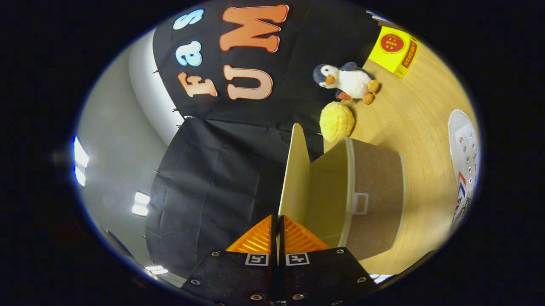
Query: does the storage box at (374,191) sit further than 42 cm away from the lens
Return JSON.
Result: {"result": false}
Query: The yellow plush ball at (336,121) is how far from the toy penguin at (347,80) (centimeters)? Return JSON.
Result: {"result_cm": 16.8}
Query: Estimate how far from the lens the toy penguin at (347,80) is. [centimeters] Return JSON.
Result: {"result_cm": 33.0}
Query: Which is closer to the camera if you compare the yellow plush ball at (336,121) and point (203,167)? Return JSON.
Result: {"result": "yellow plush ball at (336,121)"}
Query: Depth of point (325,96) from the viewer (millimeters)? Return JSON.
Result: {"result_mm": 709}
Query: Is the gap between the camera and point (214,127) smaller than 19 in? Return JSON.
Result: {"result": false}
